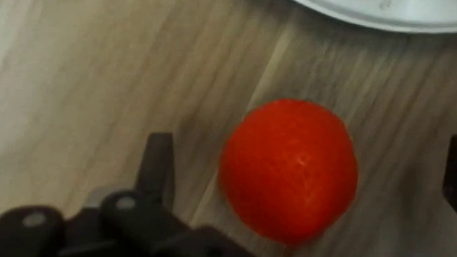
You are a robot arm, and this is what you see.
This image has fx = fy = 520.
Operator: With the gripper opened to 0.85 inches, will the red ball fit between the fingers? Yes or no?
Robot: no
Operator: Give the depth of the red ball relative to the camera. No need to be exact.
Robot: The camera is 6 inches from the red ball.
